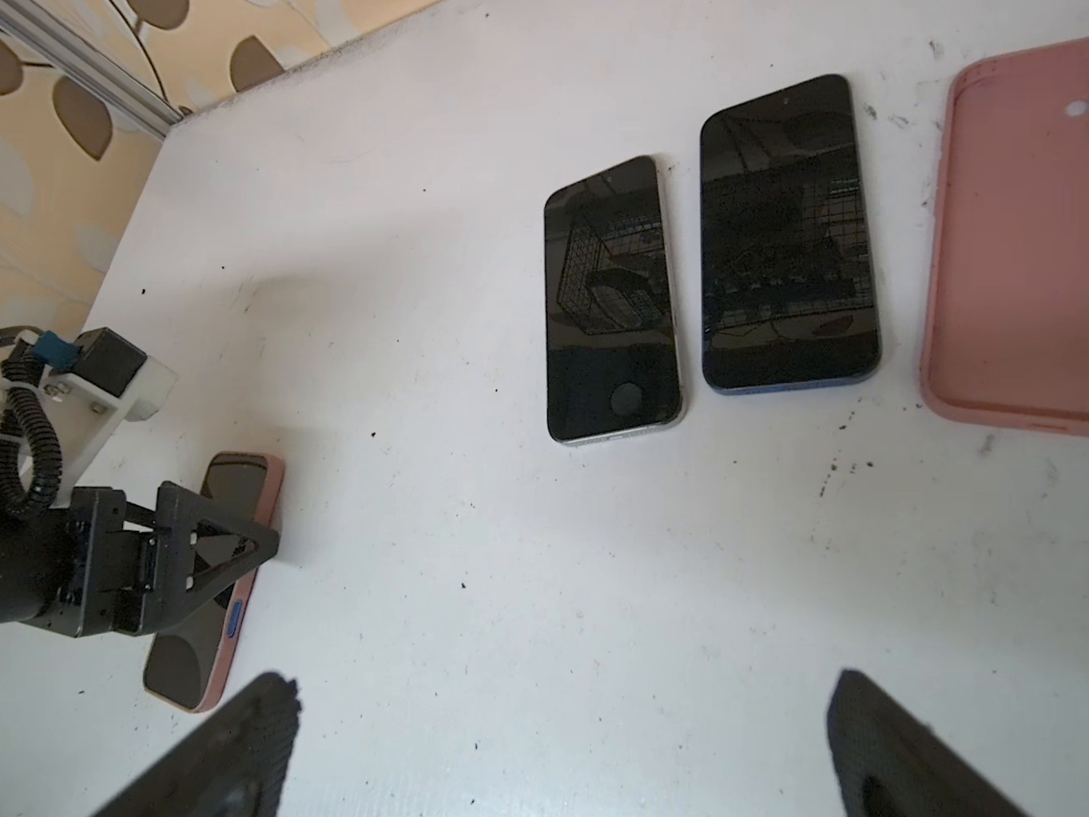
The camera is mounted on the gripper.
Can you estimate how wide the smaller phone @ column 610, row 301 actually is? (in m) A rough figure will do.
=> 0.07 metres
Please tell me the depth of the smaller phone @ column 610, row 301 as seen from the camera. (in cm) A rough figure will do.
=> 28 centimetres
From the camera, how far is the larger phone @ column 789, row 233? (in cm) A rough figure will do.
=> 24 centimetres
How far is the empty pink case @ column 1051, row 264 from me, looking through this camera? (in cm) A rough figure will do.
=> 20 centimetres
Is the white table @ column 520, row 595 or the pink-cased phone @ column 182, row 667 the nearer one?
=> the white table
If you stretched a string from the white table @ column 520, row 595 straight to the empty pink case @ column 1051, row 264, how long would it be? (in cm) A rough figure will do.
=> 25 centimetres
